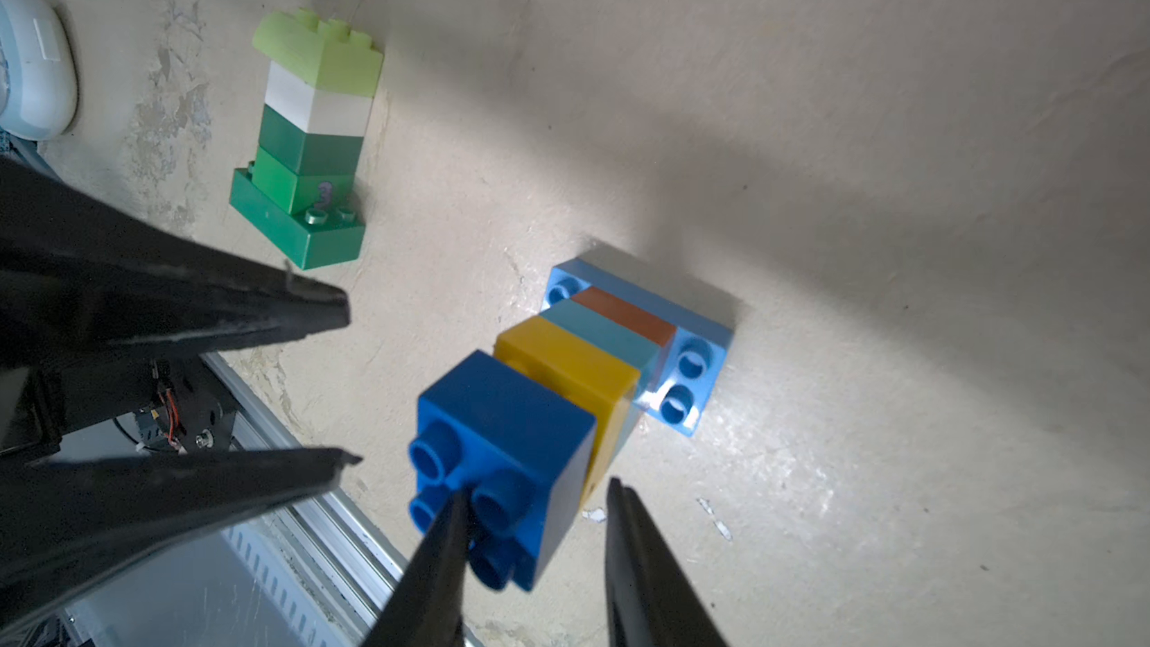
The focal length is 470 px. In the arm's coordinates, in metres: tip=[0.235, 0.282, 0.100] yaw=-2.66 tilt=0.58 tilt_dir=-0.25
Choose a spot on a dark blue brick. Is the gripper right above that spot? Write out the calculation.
Dark blue brick: at (501, 423)
Where the gripper would land: (544, 526)
Offset right in the image ≈ -0.005 m
Offset up in the image ≈ 0.022 m
Image right, in the arm's axes = (cos(yaw), sin(yaw)) = (cos(-2.66), sin(-2.66)) = (-0.886, -0.463)
Image up, in the arm's axes = (-sin(yaw), cos(yaw)) = (0.463, -0.886)
Move = offset right × image right + offset up × image up = -0.005 × (-0.886, -0.463) + 0.022 × (0.463, -0.886) = (0.015, -0.017) m
Target = tip + move = (0.235, 0.282) + (0.015, -0.017) = (0.250, 0.265) m
Distance to move = √(0.015² + (-0.017)²) = 0.023 m
Lined up (within 0.02 m)? 0.023 ≥ 0.02, so no
